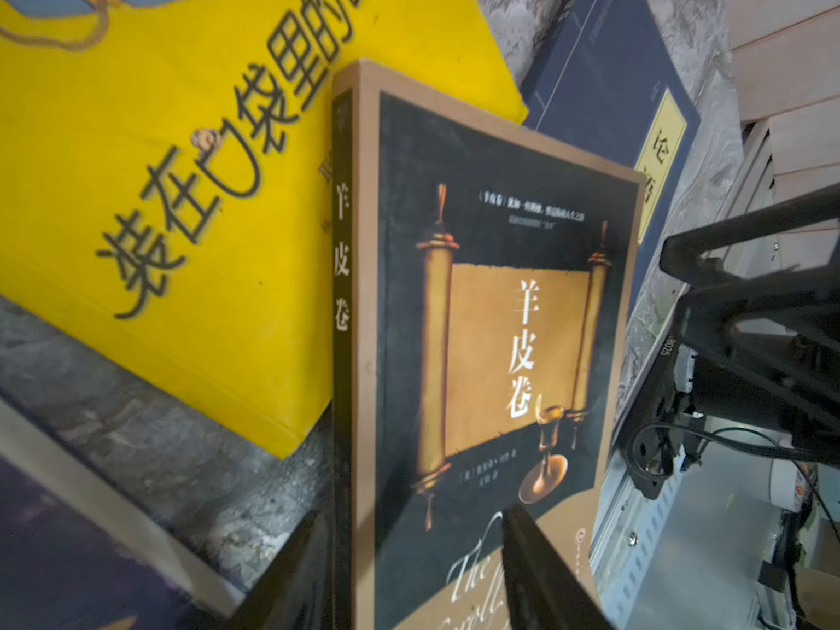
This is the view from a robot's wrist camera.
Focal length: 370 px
**Question:** If pixels are streamed from the bottom row upward, does the yellow book located at (116, 118) arrive before the dark book located at (484, 220)?
**Answer:** no

**Question:** Does the yellow book located at (116, 118) fail to be nearer the lens than the dark book located at (484, 220)?
**Answer:** no

**Question:** If a banner gradually covered the image from the bottom up, which of the dark book located at (484, 220) or the yellow book located at (116, 118) would be hidden first?
**Answer:** the dark book

**Question:** A curtain drawn across the picture starting from the left side would cover which first, the yellow book located at (116, 118) or the dark book located at (484, 220)?
**Answer:** the yellow book

**Question:** Counting the dark book located at (484, 220) and the yellow book located at (116, 118), how many lie further right in the image than the yellow book located at (116, 118): none or one?
**Answer:** one

